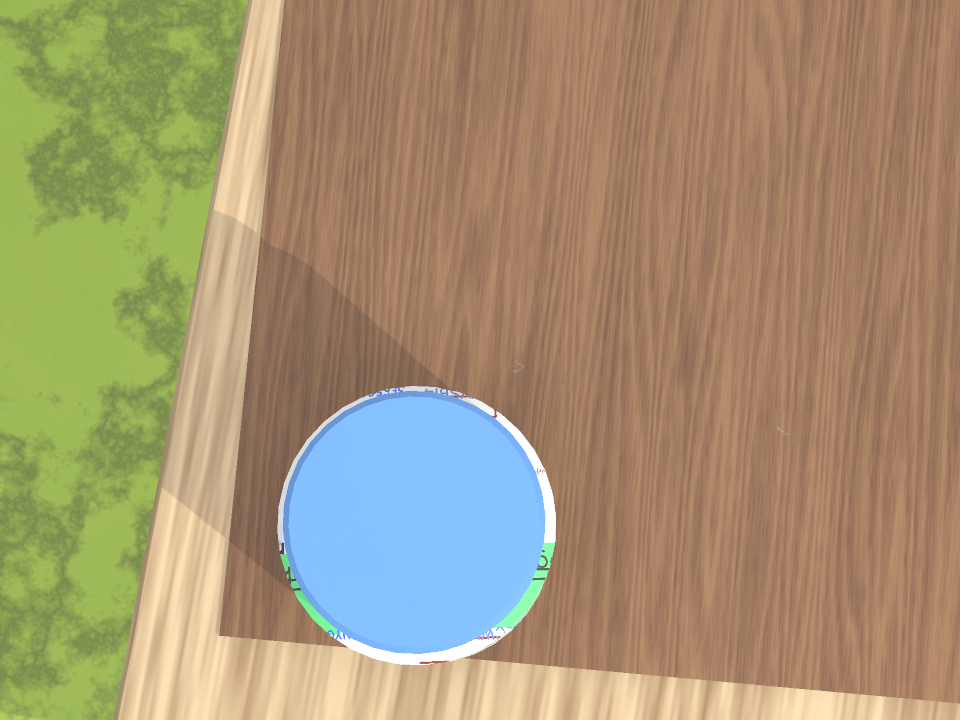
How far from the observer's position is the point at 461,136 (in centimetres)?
84.2

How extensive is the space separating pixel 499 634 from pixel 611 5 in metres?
0.239

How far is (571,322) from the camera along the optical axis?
833 mm

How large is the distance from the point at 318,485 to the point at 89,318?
76.2 cm

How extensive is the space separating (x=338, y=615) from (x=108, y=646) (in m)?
0.744

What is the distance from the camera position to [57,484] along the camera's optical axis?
145.4 cm

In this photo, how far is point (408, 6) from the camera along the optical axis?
0.848m

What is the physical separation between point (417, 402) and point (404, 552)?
4.6 cm

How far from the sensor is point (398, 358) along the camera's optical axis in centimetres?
83.2

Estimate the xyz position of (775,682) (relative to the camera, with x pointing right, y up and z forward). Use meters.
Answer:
(0.102, -0.111, 0.816)

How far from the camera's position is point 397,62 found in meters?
0.845

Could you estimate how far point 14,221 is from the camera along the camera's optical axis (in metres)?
1.474

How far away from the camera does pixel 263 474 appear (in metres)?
0.828

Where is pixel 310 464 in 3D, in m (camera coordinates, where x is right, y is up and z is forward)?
(-0.052, -0.032, 0.732)

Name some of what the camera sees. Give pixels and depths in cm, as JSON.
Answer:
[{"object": "jar", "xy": [417, 526], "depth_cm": 72.9}]

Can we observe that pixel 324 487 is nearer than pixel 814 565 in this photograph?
Yes

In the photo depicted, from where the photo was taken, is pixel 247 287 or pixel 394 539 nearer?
pixel 394 539

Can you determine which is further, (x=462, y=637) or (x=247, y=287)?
(x=247, y=287)
